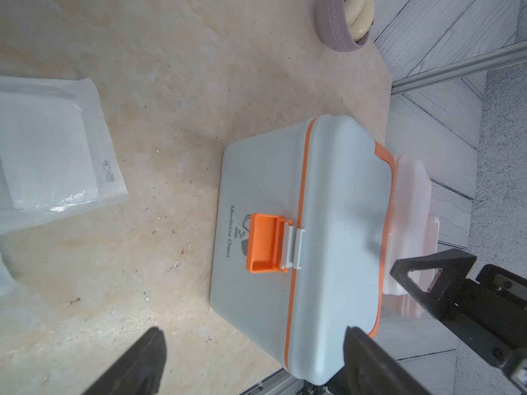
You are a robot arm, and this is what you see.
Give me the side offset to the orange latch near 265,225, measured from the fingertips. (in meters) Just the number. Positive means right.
+0.015
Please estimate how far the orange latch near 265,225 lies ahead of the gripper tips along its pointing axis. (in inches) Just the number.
3.7
